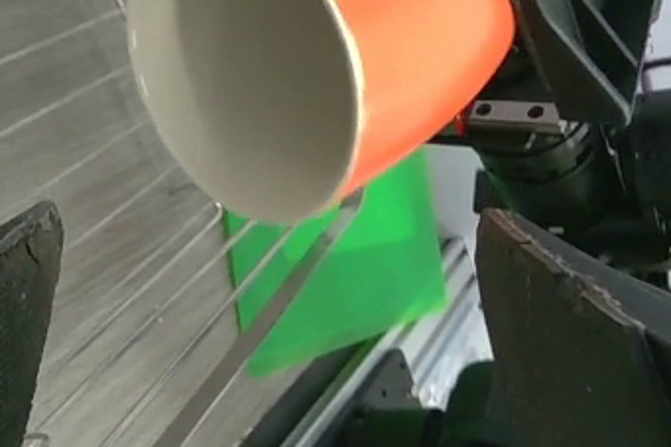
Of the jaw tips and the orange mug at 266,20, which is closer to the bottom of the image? the jaw tips
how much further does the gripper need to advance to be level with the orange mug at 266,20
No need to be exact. 7 cm
